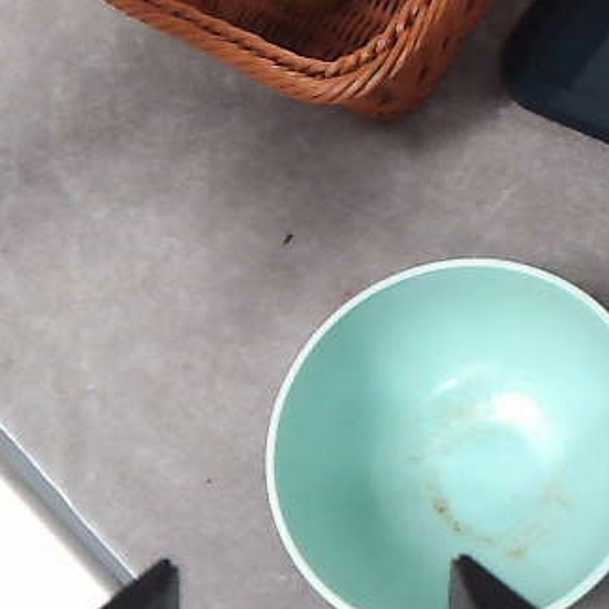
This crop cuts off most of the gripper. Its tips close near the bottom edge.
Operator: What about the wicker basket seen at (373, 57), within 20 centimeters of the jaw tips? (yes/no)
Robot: No.
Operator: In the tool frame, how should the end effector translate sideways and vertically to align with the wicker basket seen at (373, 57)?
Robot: Right 2.2 centimeters, up 7.1 centimeters.
